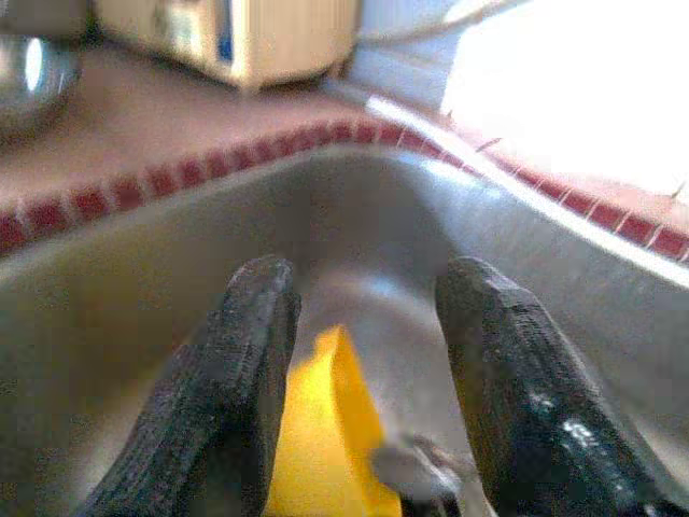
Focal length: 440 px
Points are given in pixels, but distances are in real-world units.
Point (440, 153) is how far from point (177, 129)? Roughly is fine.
19 cm.
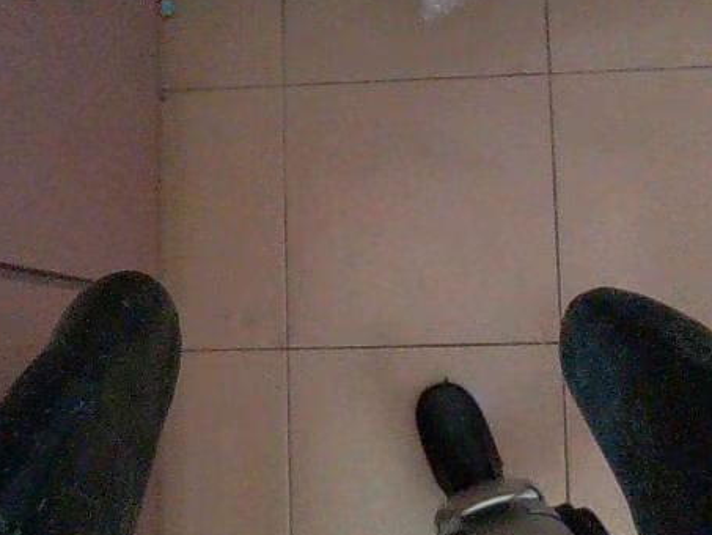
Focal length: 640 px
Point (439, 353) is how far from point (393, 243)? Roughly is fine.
13 cm.
